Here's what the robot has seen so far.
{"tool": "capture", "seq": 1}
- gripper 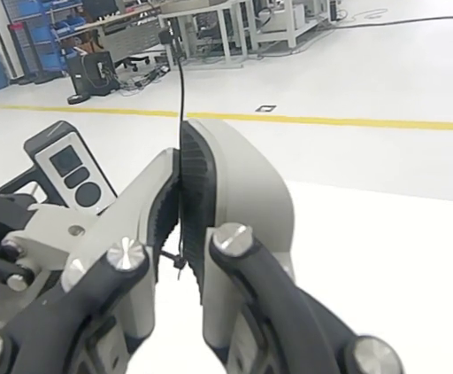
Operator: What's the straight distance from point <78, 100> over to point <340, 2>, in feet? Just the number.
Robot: 11.3
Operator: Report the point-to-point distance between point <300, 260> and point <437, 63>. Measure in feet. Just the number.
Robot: 9.9
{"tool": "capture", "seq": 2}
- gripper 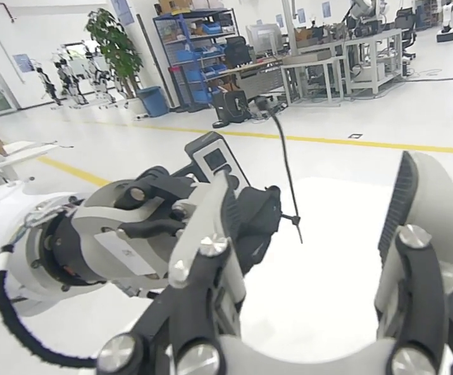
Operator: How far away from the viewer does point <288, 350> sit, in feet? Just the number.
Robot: 1.2
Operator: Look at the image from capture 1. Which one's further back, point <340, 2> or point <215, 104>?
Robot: point <340, 2>
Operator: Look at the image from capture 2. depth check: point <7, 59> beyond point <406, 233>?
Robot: yes
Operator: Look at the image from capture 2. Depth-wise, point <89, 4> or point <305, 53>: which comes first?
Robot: point <305, 53>
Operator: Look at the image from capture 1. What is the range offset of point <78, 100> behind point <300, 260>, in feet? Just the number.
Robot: 10.9
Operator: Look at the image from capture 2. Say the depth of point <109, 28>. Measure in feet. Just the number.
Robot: 17.1
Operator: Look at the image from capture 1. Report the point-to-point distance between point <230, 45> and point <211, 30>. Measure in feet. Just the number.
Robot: 0.9
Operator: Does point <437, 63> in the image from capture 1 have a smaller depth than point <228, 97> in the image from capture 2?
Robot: yes
